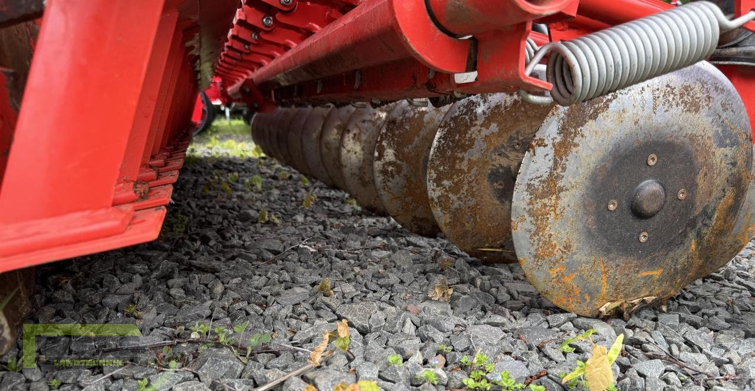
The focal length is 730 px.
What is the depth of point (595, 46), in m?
1.21
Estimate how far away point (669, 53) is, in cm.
123.1
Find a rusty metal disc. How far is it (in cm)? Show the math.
Position in the image: (480, 170)
Edge pixels: (466, 252), (493, 94)
Size in the image = sqrt((493 - 466)**2 + (252 - 94)**2) = 160 px
Actual size ~ 40.0 cm
Depth = focal length * actual size / size in the image = 730 * 40.0 / 160 = 182.5 cm
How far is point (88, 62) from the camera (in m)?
1.07
